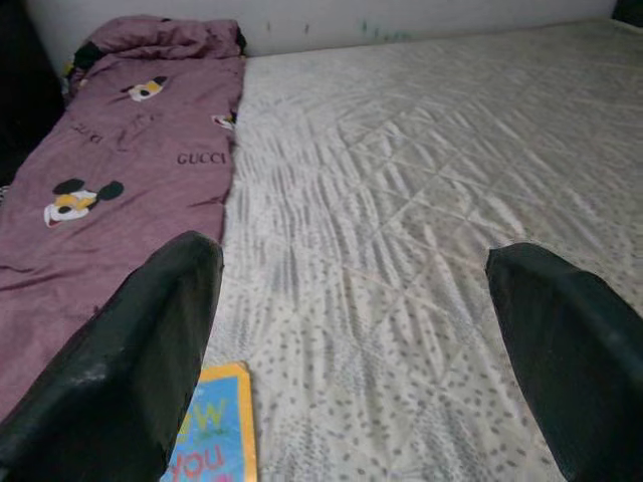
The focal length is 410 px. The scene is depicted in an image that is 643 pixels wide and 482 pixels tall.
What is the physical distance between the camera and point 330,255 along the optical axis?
22.78 inches

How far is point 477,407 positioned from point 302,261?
0.282 meters

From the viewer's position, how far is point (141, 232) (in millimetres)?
624

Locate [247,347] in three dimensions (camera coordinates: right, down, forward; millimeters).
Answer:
(-87, 128, 472)

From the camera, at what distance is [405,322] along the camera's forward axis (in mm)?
485

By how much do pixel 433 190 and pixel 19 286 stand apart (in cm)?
62.8

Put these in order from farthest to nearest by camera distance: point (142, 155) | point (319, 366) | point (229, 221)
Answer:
point (142, 155)
point (229, 221)
point (319, 366)

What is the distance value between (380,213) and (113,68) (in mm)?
928

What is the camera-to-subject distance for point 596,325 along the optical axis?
2.57 inches

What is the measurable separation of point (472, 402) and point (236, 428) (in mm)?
234

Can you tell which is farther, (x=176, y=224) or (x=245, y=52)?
(x=245, y=52)

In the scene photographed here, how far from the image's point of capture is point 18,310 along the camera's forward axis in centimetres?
52.1

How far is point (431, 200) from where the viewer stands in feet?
2.164

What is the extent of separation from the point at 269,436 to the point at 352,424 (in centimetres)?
8.1

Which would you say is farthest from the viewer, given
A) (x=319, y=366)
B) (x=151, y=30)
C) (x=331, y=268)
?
(x=151, y=30)

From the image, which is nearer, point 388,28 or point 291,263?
point 291,263

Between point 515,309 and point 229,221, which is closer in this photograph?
point 515,309

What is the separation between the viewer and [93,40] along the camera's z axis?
1.133 metres

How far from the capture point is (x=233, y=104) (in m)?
0.954

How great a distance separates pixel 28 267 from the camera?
583mm

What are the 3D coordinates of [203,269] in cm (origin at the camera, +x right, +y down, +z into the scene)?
(-2.5, 0.7, 8.5)

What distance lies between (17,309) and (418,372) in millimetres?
502

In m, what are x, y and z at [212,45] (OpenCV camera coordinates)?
(-0.308, -0.533, 1.134)
